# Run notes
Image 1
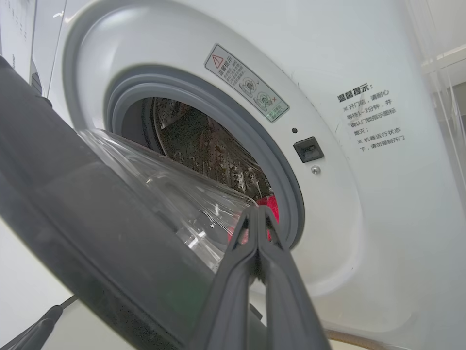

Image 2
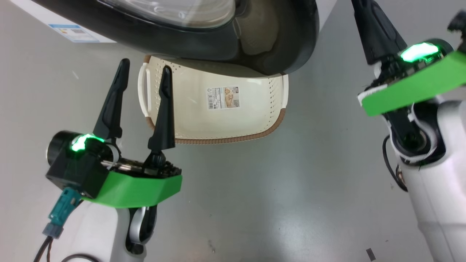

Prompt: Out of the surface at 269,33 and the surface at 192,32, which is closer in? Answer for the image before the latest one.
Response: the surface at 269,33

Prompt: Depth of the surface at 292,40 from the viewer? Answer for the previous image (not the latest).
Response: roughly 0.163 m

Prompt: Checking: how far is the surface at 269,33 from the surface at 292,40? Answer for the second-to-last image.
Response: roughly 0.017 m

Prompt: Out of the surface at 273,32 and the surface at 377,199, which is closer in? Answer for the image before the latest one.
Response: the surface at 273,32

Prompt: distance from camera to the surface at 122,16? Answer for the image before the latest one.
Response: roughly 0.249 m

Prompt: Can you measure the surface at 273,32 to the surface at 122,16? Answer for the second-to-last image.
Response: roughly 0.169 m

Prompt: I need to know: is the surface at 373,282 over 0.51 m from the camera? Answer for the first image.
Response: no

